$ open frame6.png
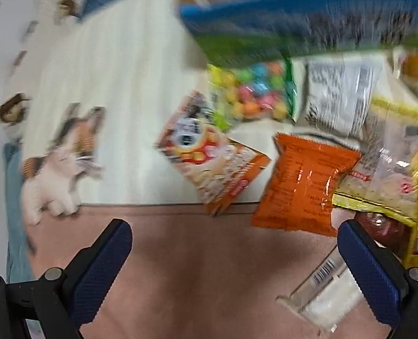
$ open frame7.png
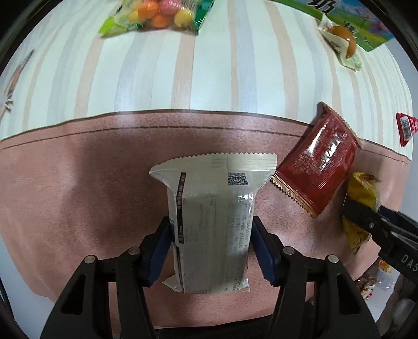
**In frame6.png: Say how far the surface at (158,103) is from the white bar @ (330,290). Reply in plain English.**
I get 26.9 centimeters.

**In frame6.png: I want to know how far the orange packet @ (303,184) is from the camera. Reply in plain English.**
About 21.0 centimeters from the camera.

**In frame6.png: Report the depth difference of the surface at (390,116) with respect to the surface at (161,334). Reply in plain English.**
Around -5.7 centimeters, I think.

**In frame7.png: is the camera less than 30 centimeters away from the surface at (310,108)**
yes

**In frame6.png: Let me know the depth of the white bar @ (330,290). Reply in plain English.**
19.8 centimeters.

